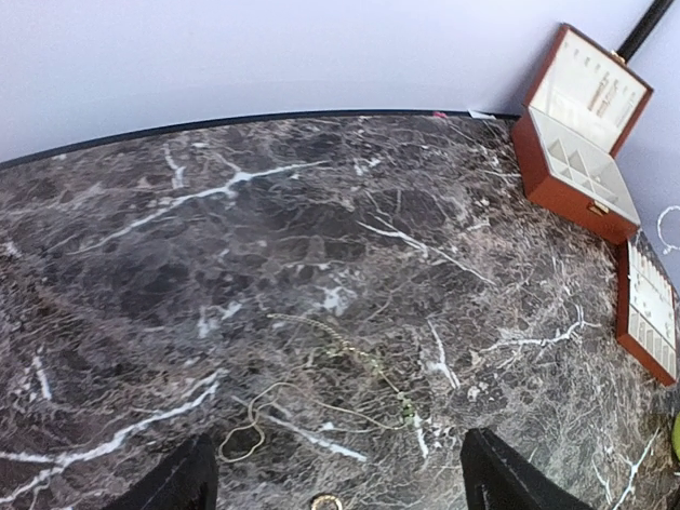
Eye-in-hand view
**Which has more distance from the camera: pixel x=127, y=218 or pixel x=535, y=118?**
Pixel x=535, y=118

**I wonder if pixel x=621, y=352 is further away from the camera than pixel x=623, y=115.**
No

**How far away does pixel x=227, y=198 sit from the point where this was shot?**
Roughly 35.6 centimetres

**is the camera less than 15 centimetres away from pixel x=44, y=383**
No

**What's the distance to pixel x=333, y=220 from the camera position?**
Roughly 37.8 centimetres

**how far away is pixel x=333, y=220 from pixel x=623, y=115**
Roughly 61.6 centimetres

